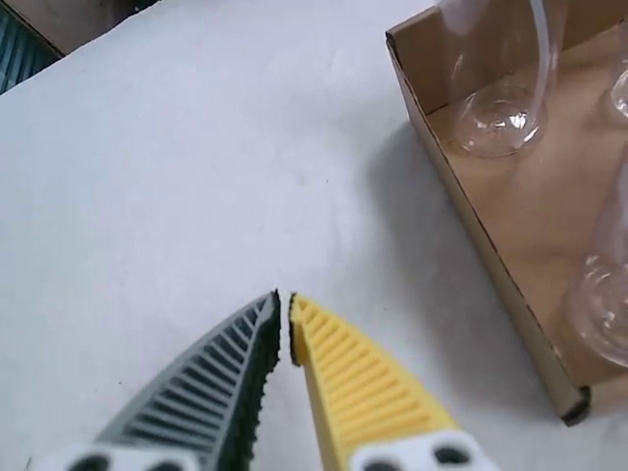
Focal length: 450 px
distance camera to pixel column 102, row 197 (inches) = 10.9
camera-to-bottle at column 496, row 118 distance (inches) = 8.0
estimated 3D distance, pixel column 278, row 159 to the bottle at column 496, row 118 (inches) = 4.4
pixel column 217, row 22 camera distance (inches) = 12.5
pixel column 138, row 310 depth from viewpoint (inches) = 9.2
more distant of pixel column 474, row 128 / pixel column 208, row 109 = pixel column 208, row 109
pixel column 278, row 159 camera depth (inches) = 9.8
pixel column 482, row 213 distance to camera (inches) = 7.6
